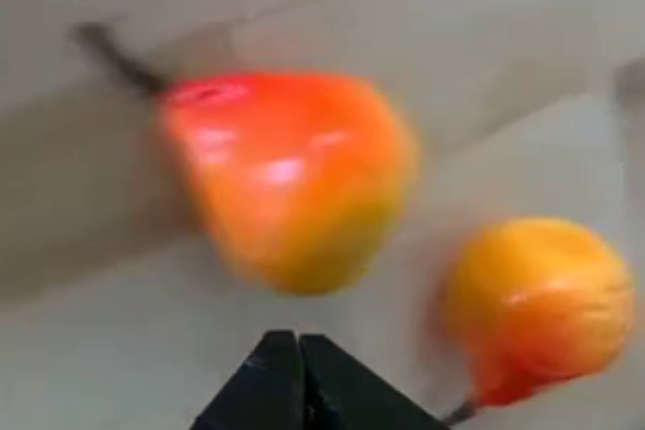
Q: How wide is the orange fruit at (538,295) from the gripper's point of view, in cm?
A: 3.1 cm
